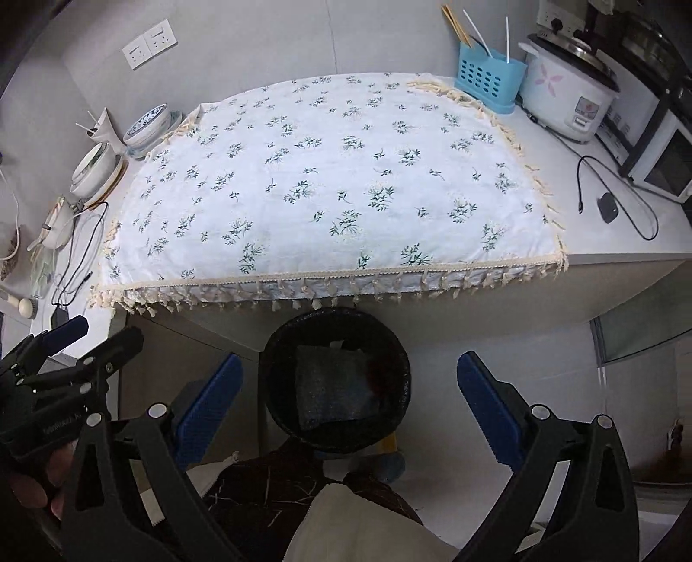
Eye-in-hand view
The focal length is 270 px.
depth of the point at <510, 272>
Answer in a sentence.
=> The point at <510, 272> appears at a camera distance of 32.0 centimetres.
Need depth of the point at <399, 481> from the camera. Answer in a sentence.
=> Along the camera's viewing axis, the point at <399, 481> is 85.2 centimetres out.
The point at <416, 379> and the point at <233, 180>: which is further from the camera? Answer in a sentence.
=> Between the point at <416, 379> and the point at <233, 180>, the object deeper in the scene is the point at <416, 379>.
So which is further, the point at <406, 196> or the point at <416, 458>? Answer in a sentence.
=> Of the pair the point at <406, 196> and the point at <416, 458>, the one farther out is the point at <416, 458>.
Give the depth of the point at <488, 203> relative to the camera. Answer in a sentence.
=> In this image, the depth of the point at <488, 203> is roughly 33.5 centimetres.
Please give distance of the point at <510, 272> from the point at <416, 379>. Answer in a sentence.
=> The point at <510, 272> and the point at <416, 379> are 82.2 centimetres apart.
